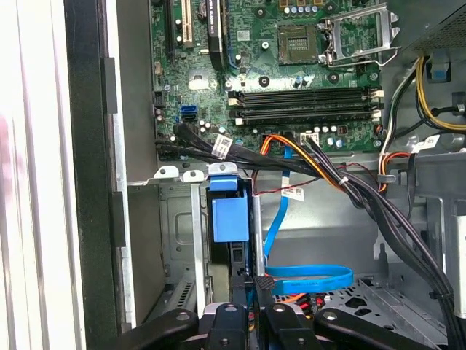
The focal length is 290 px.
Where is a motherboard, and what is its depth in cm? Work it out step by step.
Pixel: (243, 72)
Opposite edges: (153, 76), (378, 76)
Size in pixels = 378 - 153 = 225 px
True size: about 24.5 cm
Distance = focal length * true size / size in pixels = 290 * 24.5 / 225 = 31.6 cm
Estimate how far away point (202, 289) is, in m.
0.180
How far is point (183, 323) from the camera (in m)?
0.104
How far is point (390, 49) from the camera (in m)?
0.288
